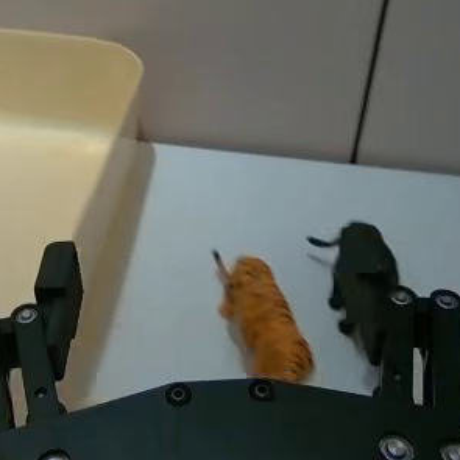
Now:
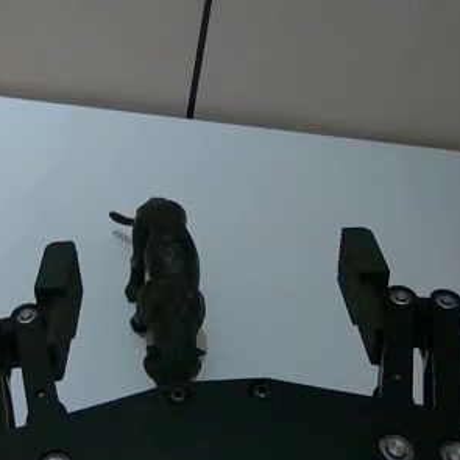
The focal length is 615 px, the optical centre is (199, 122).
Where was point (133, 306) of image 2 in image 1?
[339, 312]
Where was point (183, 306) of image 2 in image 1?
hidden
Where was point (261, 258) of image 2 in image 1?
[438, 280]
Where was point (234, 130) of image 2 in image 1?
[395, 174]
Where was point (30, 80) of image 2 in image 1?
[215, 135]
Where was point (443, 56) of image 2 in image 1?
out of view
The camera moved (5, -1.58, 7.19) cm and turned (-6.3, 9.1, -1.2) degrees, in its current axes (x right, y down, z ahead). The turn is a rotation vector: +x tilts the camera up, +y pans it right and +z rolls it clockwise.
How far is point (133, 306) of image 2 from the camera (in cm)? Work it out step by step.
Match in image 1: (339, 312)
Lens distortion: small
Without the rotation = (339, 312) rotated by (6.3, -9.1, 1.2) degrees = (233, 238)
Parallax in x = 233 - 133 = 100 px
Pixels from centre = 233 - 199 = 34 px
Depth = (focal length × move right - pixels from centre × move ahead) / parallax = (615 × 5 - 34 × 7.19) / 100 = (3075 - 244.46) / 100 = 2830.54 / 100 = 28.3 cm
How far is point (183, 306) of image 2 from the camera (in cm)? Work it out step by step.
Match in image 1: hidden, so can't triangulate
Estimated depth ≈ 23.0 cm
